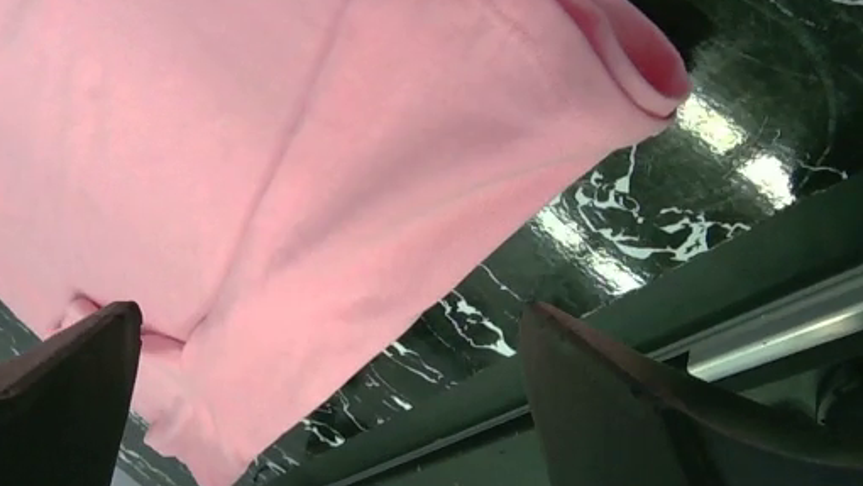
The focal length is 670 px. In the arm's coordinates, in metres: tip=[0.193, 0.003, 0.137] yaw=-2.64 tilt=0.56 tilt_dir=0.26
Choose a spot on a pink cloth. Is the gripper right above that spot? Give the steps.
Pink cloth: at (269, 71)
Going straight down, the gripper lands at: (521, 68)
Gap right in the image ~ -0.109 m
Gap up in the image ~ -0.033 m
Image right, in the arm's axes = (cos(yaw), sin(yaw)) = (cos(-2.64), sin(-2.64)) = (-0.877, -0.481)
Image up, in the arm's axes = (-sin(yaw), cos(yaw)) = (0.481, -0.877)
Move = gap right * image right + gap up * image up = -0.109 * (-0.877, -0.481) + (-0.033) * (0.481, -0.877) = (0.080, 0.081) m
Target = tip + move = (0.193, 0.003) + (0.080, 0.081) = (0.273, 0.084) m
Length of the move = sqrt(0.080**2 + 0.081**2) = 0.114 m
Lined up (within 0.02 m)? 0.114 >= 0.02, so no
